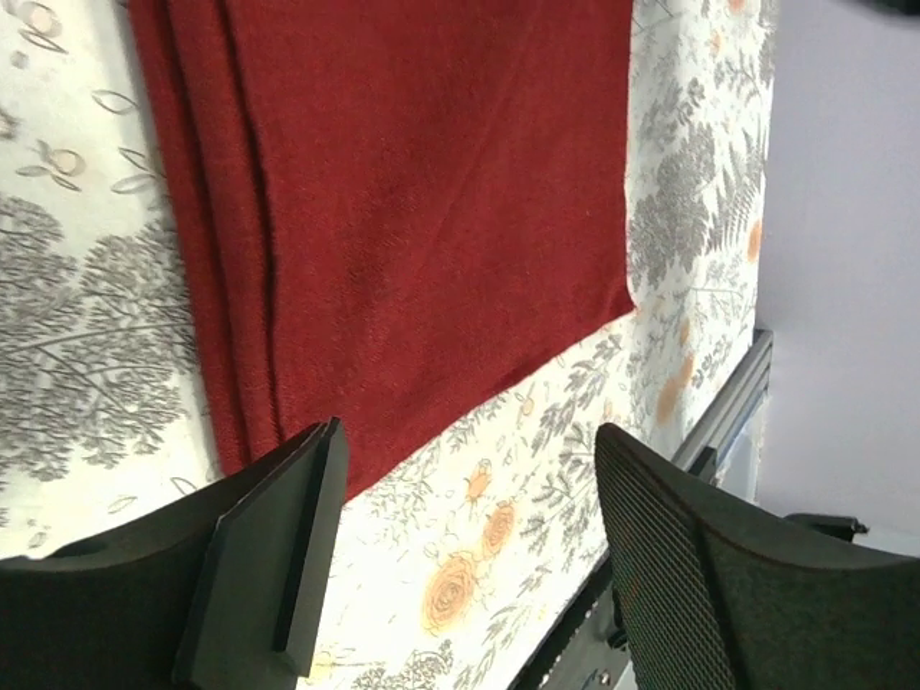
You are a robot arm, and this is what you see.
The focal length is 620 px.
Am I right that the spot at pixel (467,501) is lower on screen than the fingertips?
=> Yes.
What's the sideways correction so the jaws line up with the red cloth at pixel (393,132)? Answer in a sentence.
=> The left-right offset of the red cloth at pixel (393,132) with respect to the end effector is 1.0 in to the left.
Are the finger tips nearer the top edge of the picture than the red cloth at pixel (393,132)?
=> No.
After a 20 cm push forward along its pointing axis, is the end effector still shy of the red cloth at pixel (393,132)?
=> no
